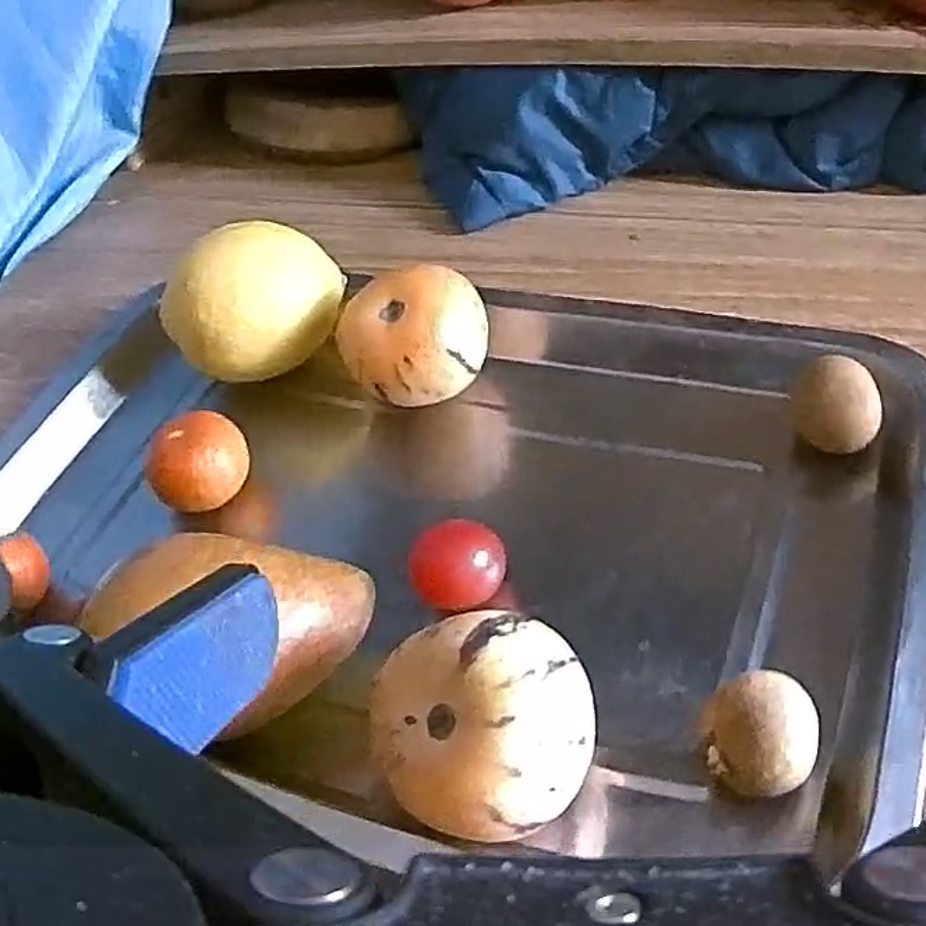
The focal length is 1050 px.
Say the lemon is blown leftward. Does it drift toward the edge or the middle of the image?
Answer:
the edge
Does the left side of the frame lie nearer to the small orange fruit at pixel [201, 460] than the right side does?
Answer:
yes
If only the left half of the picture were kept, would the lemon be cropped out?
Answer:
no
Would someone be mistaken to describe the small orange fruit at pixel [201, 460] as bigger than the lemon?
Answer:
yes
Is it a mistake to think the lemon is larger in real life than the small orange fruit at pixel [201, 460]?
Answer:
no
